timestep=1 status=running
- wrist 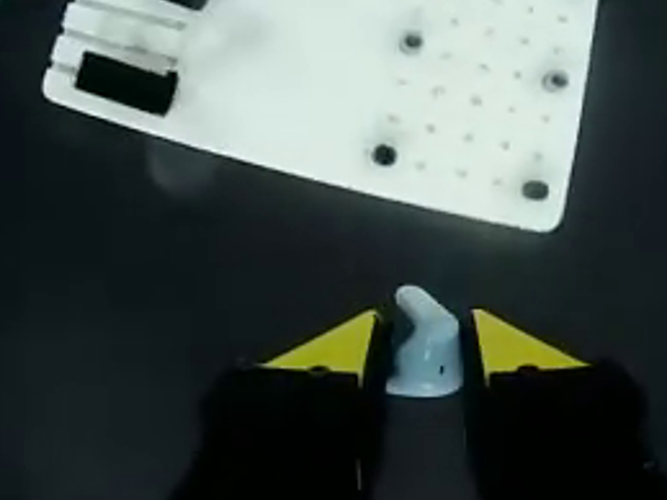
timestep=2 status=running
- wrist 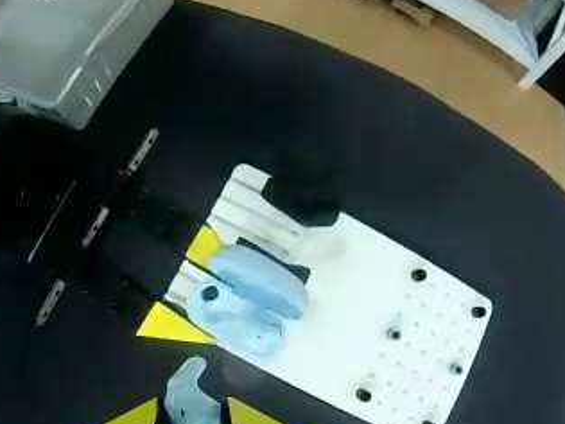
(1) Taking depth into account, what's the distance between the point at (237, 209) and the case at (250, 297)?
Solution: 18.5 cm
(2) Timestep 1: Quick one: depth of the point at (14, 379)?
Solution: 30.2 cm
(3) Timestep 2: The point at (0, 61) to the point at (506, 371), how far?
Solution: 72.6 cm
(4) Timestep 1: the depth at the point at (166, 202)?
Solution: 28.5 cm
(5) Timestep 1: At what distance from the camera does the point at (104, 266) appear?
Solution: 29.0 cm
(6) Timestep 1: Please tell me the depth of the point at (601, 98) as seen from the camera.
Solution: 27.1 cm
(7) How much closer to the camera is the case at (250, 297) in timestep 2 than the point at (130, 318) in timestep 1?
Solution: 13.0 cm
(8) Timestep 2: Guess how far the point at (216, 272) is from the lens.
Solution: 16.5 cm
